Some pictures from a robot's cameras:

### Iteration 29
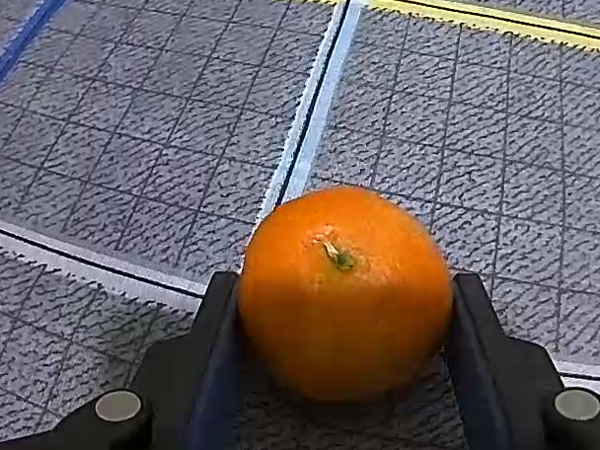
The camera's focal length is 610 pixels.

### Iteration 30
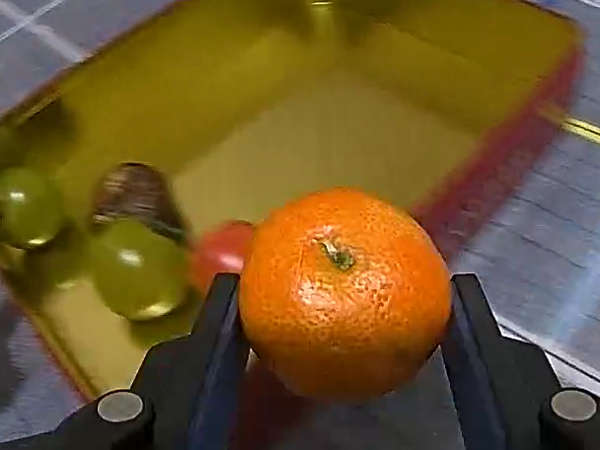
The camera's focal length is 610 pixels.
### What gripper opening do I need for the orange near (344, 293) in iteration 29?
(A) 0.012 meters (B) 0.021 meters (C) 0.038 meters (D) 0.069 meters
C

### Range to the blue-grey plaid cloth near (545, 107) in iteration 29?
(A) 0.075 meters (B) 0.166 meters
B

